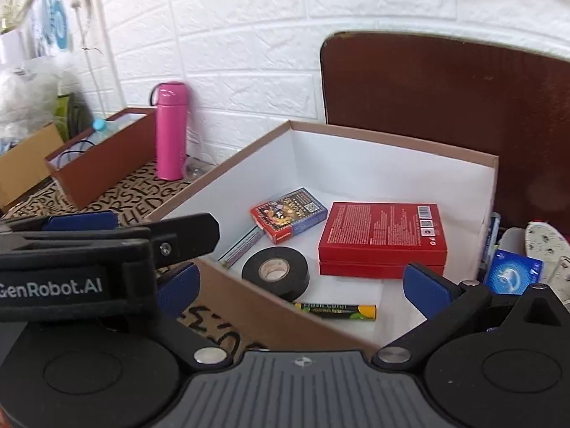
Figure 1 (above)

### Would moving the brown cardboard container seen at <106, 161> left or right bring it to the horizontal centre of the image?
right

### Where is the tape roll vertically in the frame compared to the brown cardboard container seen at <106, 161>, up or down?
down

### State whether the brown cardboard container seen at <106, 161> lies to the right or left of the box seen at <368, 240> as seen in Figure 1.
left

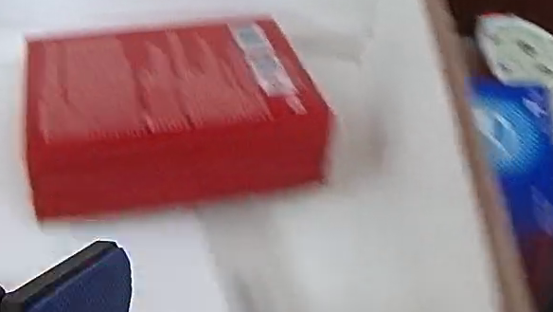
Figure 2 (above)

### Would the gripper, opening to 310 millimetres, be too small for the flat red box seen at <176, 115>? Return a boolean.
false

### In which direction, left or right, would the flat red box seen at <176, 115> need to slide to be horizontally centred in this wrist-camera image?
right

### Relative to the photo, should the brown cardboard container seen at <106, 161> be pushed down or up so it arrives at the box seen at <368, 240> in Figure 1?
down

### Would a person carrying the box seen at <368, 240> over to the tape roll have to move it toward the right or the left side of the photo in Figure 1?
left

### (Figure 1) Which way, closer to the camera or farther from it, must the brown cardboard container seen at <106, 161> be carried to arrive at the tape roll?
closer

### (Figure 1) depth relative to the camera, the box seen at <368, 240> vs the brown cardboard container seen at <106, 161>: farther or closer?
closer

